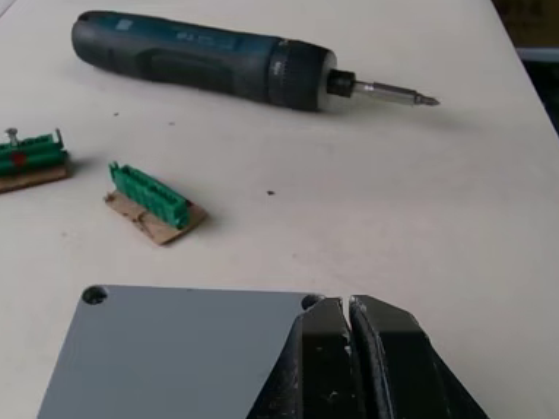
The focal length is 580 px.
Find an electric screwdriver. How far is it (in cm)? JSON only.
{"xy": [286, 73], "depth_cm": 33.6}
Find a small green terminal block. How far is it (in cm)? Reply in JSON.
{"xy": [167, 205], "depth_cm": 26.8}
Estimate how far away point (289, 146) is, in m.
0.328
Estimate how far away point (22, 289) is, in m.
0.251
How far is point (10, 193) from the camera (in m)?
0.295
